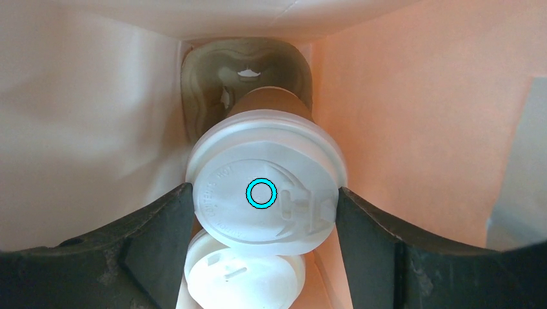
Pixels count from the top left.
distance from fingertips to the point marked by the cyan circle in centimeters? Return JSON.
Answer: {"answer_cm": 1.2}
